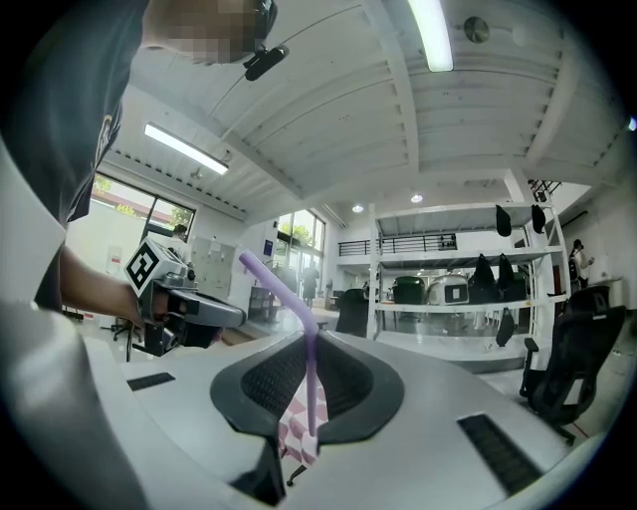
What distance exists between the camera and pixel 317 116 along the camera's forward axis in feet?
4.21

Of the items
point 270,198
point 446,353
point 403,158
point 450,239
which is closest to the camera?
point 446,353

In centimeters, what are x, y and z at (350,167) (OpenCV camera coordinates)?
(47.9, -130.2, 204.4)

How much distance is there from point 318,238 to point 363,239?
1966mm

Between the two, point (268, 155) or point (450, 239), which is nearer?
point (268, 155)

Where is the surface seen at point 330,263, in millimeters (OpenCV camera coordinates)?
(530, 373, 6524)

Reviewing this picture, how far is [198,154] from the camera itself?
1.35 m

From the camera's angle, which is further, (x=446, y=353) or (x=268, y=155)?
(x=268, y=155)

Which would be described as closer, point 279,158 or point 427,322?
point 279,158

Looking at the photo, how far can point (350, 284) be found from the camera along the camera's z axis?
6.65m

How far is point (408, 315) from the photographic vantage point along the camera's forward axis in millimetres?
4026

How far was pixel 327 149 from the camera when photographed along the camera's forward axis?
176.1 cm

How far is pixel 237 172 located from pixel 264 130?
1010 millimetres

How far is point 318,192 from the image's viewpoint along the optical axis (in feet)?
8.22

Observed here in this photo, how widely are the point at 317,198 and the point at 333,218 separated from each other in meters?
4.15

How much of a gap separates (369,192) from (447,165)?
3.900 ft

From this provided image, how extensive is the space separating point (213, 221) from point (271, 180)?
186.5 cm

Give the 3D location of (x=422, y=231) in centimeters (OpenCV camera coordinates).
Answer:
(125.0, -28.2, 159.8)

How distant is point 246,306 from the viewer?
10.267ft

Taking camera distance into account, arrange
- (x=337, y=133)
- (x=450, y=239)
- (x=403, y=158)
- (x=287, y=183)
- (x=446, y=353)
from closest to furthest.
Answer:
(x=446, y=353) < (x=337, y=133) < (x=403, y=158) < (x=287, y=183) < (x=450, y=239)

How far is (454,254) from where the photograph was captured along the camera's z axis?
969 millimetres

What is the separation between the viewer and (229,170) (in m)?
2.11

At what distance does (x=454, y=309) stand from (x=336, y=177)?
7.543 ft
